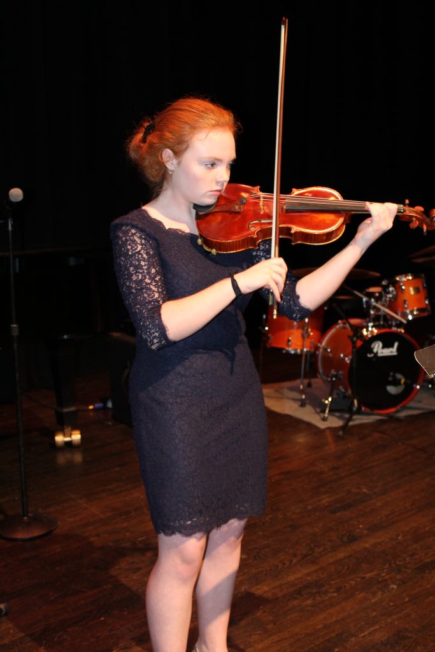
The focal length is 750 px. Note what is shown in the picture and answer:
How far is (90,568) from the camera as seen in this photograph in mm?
2781

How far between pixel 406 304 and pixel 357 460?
1165 mm

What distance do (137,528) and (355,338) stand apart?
6.17 feet

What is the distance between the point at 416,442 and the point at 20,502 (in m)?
2.10

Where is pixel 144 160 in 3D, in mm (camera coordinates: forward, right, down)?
(1893, -183, -416)

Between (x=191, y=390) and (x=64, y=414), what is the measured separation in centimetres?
235

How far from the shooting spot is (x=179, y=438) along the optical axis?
182cm

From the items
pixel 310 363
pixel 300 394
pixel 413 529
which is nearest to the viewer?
pixel 413 529

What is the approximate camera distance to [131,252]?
176 cm

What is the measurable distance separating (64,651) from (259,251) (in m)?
1.36

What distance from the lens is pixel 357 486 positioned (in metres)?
3.50

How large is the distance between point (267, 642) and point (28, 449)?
2.06 meters

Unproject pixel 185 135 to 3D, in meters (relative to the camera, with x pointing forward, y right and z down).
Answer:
(1.79, -0.08, -0.45)

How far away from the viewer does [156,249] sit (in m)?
1.80

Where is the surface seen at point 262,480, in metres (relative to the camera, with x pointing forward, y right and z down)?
(1.97, 0.12, 0.41)

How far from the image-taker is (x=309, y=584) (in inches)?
104

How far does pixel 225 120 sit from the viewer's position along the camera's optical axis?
71.7 inches

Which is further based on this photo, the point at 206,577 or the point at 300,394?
the point at 300,394

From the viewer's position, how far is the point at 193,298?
166cm

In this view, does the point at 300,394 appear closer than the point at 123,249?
No

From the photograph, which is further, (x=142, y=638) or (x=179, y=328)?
(x=142, y=638)

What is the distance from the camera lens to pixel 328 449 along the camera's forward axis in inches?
157

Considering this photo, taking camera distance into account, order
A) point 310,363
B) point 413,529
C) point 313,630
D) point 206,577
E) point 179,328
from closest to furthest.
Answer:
point 179,328 → point 206,577 → point 313,630 → point 413,529 → point 310,363
